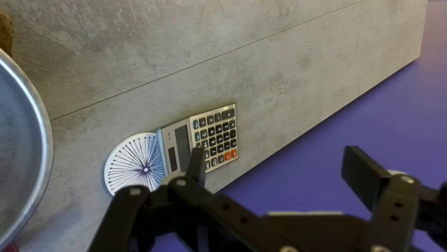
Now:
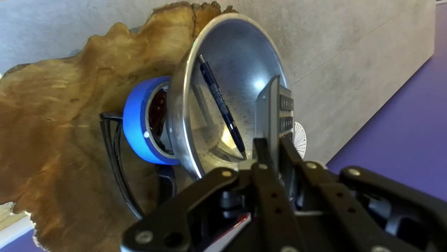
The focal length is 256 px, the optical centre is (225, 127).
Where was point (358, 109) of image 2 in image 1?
[286, 119]
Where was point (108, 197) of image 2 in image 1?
out of view
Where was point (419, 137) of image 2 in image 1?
hidden
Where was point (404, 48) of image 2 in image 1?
[371, 46]
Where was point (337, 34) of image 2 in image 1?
[245, 16]
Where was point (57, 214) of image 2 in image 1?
out of view
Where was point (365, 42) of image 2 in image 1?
[300, 32]
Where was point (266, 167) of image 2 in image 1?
on the gripper
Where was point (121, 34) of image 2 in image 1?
out of view
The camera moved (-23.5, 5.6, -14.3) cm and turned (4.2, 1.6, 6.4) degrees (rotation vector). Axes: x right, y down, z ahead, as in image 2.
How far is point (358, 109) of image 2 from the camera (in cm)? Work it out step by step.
Same point in image 1: (286, 119)
Lens distortion: small
Corrected for the turn = (286, 119) rotated by (-4.2, -1.6, -6.4) degrees = (278, 131)
Parallax in x = 278 − 358 = -80 px
Pixels from centre = 278 − 225 = 53 px
Depth = (focal length × move right − pixels from centre × move ahead) / parallax = (256 × (-23.5) − 53 × (-14.3)) / (-80) = (-6016 − (-757.9)) / (-80) = -5258.1 / (-80) = 65.7 cm
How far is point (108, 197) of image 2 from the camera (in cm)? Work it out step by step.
Same point in image 1: out of view, so can't triangulate
Depth by eye ≈ 28.0 cm
